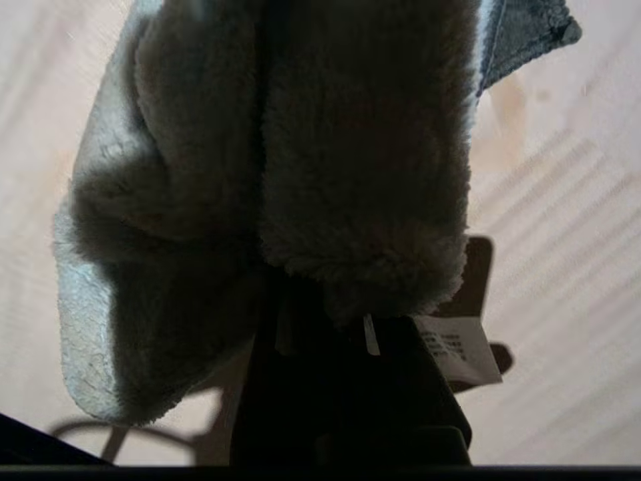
[INFO] camera depth of point (592, 416) (inches): 7.1
[INFO] camera depth of point (539, 97) (inches): 5.2
[INFO] camera depth of point (497, 300) (inches): 6.2
[INFO] camera depth of point (491, 116) (inches): 5.2
[INFO] camera depth of point (484, 434) (inches): 7.1
[INFO] camera depth of point (282, 318) (inches): 3.6
[INFO] distance from point (29, 453) to point (282, 318) (inches): 11.8
